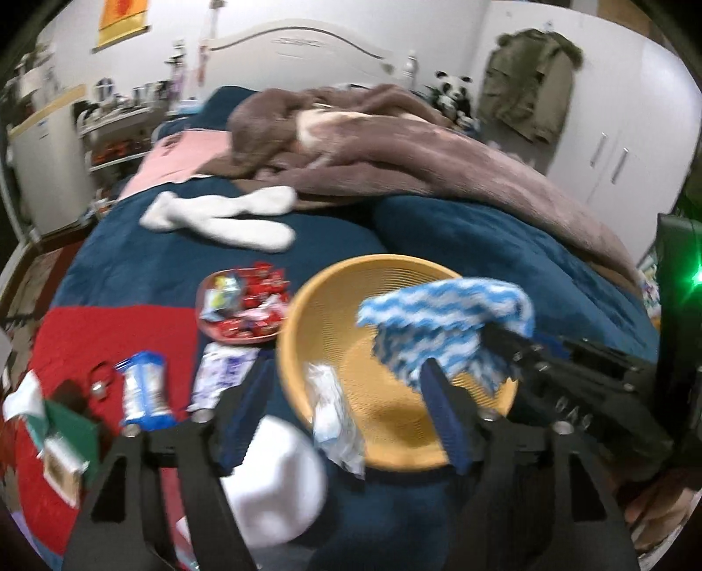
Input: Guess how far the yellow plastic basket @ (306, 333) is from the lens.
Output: 31.2cm
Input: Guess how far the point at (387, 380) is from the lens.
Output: 34.8cm
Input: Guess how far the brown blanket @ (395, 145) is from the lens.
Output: 48.6cm
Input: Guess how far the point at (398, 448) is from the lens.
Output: 27.6cm
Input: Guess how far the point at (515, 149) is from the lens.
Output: 111.4cm
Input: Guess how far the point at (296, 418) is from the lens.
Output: 29.3cm
